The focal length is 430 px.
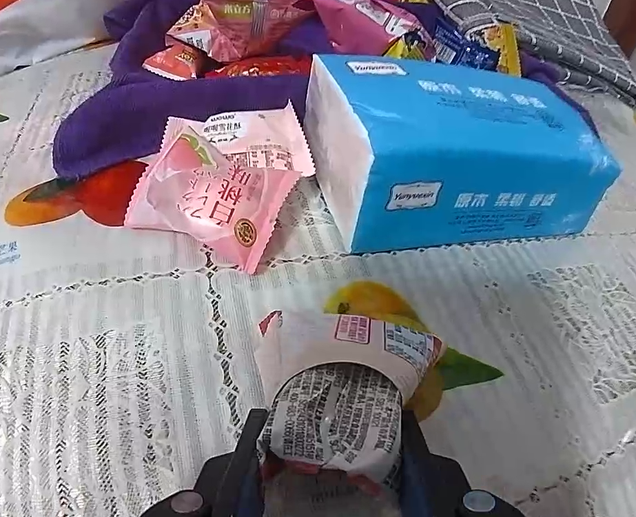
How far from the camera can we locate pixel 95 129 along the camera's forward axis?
0.648 feet

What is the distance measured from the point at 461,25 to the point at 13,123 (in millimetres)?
388

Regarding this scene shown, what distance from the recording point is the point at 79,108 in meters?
0.197

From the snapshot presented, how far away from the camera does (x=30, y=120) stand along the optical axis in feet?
0.771

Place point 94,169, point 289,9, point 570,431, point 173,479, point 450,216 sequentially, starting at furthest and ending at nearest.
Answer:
point 289,9 > point 94,169 > point 450,216 > point 570,431 > point 173,479

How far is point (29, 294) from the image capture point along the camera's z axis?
0.494 ft

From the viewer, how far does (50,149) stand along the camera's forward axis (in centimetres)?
21.5

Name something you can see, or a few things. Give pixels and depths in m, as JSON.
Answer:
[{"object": "blue tissue pack", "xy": [448, 160], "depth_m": 0.159}, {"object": "purple towel", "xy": [111, 125], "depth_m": 0.199}, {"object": "white snack packet", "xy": [338, 387], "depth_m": 0.104}, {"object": "pink snack packet", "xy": [214, 187], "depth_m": 0.169}]

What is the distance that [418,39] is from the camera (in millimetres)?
233

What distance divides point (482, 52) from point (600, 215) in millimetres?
144

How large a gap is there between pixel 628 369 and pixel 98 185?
0.930 feet

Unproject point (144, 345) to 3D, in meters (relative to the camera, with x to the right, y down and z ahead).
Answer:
(-0.064, 0.031, 0.145)

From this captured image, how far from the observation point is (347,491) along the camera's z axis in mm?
119

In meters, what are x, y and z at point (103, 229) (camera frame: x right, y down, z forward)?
(-0.099, -0.016, 0.178)

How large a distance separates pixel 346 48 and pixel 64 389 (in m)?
0.236

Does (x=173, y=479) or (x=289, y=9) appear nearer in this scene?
(x=173, y=479)

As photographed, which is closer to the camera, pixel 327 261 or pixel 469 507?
pixel 469 507

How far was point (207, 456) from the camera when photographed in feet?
0.398
